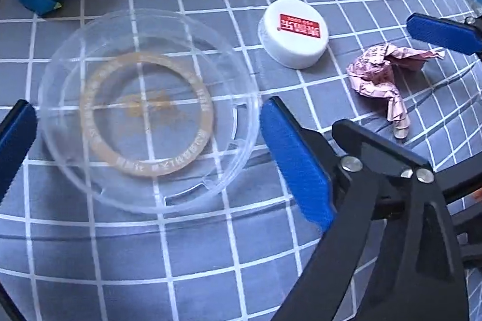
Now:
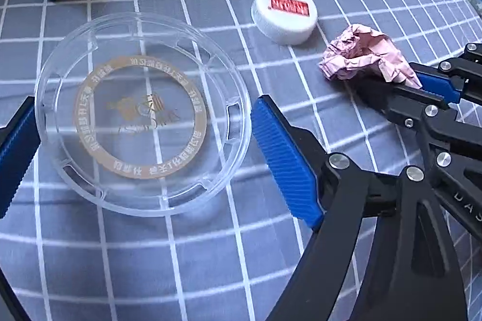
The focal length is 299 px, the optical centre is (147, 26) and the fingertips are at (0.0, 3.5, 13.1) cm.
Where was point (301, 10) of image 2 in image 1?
[311, 31]
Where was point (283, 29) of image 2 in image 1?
[292, 52]
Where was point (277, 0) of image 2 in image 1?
[286, 19]
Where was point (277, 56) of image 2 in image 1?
[285, 81]
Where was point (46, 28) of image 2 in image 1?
[36, 47]
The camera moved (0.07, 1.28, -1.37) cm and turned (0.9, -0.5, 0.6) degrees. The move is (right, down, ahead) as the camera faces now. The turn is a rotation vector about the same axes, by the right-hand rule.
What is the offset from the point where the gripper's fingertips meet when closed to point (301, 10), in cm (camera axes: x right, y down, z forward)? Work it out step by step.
Match in image 1: (311, 31)
Lens distortion: too large to triangulate
Estimated depth ≈ 15.1 cm
Right of the camera ≈ 8.6 cm
Down from the camera ≈ -0.9 cm
From the fingertips = (right, down, depth) - fingertips = (8.6, -0.9, 15.1) - (0.0, 3.5, 13.1) = (8.6, -4.4, 2.0) cm
Would closing now pinch that exact spot? no
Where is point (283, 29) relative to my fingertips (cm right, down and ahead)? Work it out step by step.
Match in image 1: (292, 52)
Lens distortion: too large to triangulate
Estimated depth ≈ 14.6 cm
Right of the camera ≈ 7.2 cm
Down from the camera ≈ 0.1 cm
From the fingertips = (right, down, depth) - fingertips = (7.2, 0.1, 14.6) - (0.0, 3.5, 13.1) = (7.2, -3.4, 1.5) cm
Would closing now pinch that exact spot? no
